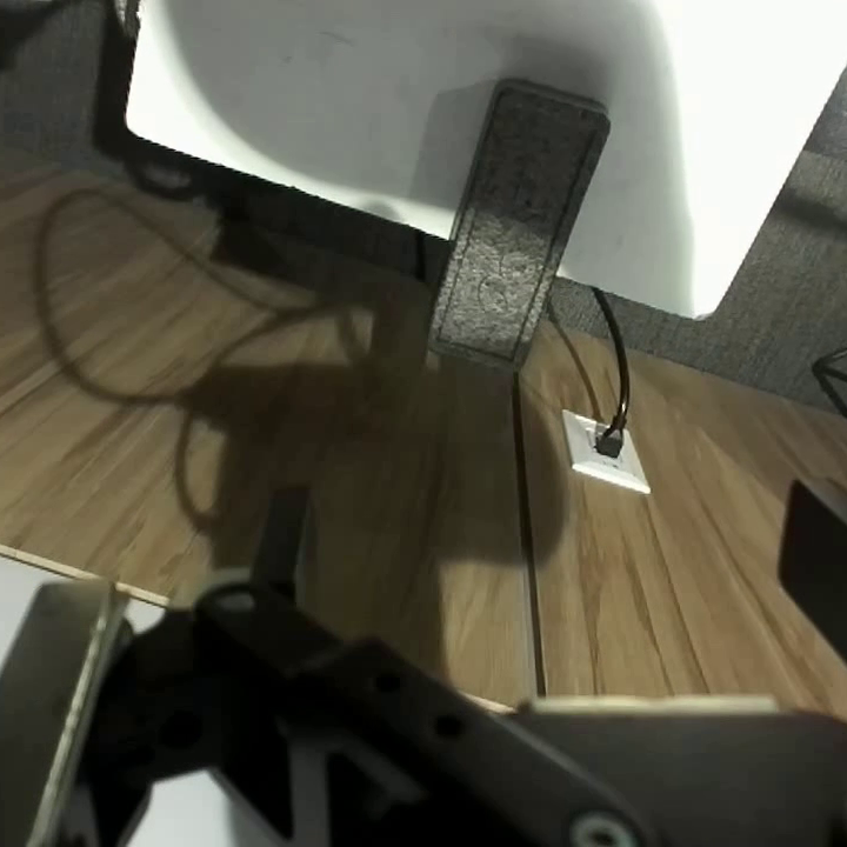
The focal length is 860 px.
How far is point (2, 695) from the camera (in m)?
0.095
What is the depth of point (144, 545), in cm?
57.8
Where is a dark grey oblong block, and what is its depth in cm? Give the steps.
Location: (548, 125)
Opposite edges: (473, 359), (558, 92)
Span in the image = √((558 - 473)² + (359 - 92)²) = 280 px
Real span ≈ 12.9 cm
Distance from the camera = focal length × real span / span in the image = 860 × 12.9 / 280 = 39.6 cm
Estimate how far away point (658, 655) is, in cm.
64.0
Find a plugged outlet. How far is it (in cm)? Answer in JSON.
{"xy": [617, 468], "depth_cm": 91.2}
